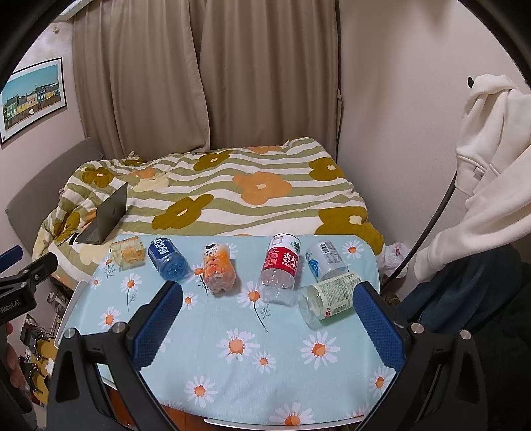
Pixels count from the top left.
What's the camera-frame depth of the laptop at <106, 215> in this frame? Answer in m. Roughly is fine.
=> 0.74 meters.
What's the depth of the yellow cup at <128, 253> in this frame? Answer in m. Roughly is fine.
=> 0.40 meters.
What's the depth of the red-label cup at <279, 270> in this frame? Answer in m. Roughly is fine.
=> 0.34 meters.
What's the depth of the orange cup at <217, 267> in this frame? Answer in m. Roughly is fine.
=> 0.35 meters.
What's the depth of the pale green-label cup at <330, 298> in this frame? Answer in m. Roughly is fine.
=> 0.29 meters.
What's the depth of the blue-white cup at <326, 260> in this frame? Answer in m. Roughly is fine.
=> 0.35 meters.
